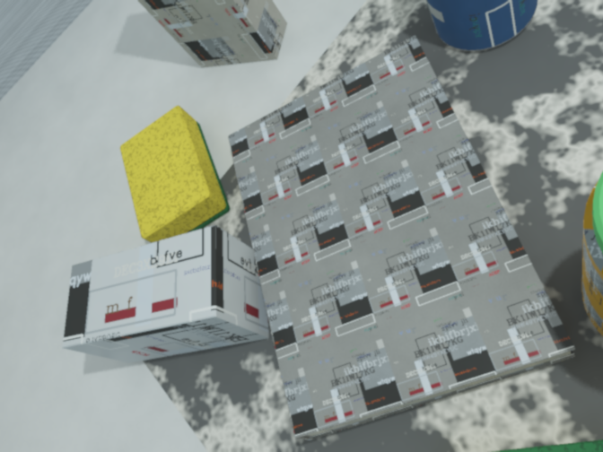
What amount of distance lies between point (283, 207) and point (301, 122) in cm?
7.3

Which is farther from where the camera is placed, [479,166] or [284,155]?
[284,155]

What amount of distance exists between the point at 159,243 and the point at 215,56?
0.729 ft

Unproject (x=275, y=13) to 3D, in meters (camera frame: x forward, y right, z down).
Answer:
(0.487, -0.024, -0.193)

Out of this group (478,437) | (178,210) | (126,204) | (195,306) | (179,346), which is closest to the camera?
(478,437)

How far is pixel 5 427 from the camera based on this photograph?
47.5 centimetres

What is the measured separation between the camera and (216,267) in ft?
1.148

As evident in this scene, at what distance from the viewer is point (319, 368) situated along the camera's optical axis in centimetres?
34.4

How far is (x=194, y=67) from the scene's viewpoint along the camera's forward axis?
0.544 m

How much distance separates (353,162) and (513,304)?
146 mm

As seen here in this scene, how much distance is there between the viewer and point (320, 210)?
1.268ft

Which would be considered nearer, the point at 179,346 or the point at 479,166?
the point at 479,166

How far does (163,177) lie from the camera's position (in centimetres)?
45.5

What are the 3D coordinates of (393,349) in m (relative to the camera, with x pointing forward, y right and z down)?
(0.328, 0.056, 0.075)

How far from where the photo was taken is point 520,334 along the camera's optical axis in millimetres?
302

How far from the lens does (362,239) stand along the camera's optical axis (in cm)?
36.4

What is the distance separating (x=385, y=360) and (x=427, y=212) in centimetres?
9.8
